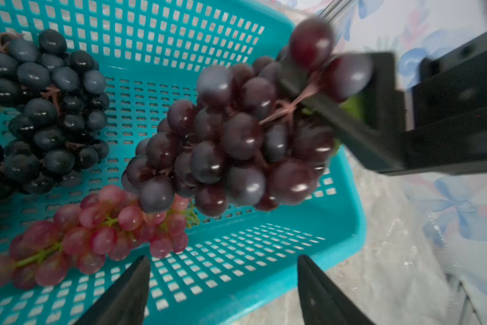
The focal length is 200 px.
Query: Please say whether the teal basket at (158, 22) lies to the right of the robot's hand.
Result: No.
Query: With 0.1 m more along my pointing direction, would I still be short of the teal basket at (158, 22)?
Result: Yes.
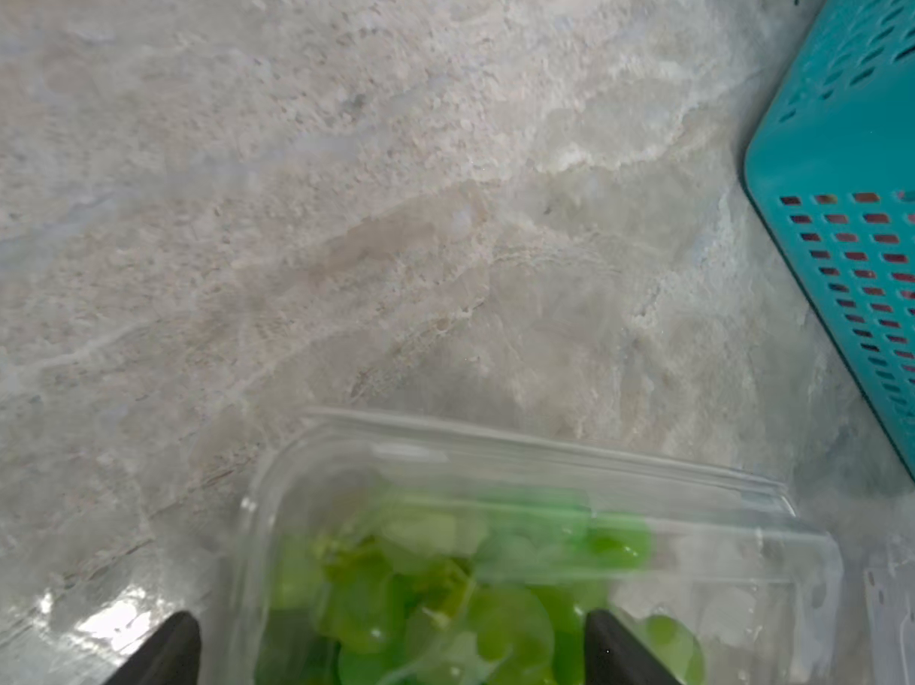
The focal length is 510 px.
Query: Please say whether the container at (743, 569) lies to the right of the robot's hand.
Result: Yes.
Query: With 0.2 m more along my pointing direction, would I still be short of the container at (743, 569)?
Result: No.
